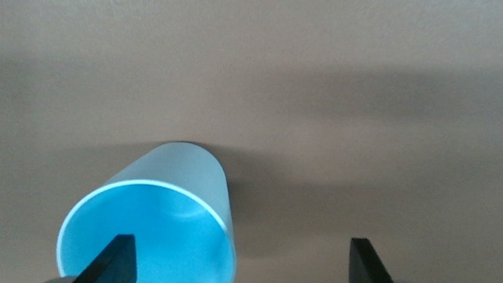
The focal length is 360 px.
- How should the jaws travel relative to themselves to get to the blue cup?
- 5.4 centimetres left, 0.3 centimetres up, 7.4 centimetres forward
